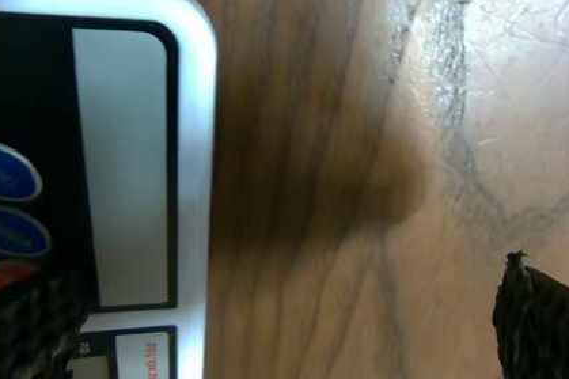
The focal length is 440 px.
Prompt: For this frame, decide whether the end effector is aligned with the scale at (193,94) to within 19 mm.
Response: No

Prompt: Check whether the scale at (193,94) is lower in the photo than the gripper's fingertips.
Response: No

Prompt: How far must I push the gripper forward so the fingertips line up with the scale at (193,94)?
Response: 0.6 cm

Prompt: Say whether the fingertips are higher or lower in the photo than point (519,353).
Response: Higher

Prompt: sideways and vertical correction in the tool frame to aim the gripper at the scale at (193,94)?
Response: Left 1.8 cm and up 4.3 cm

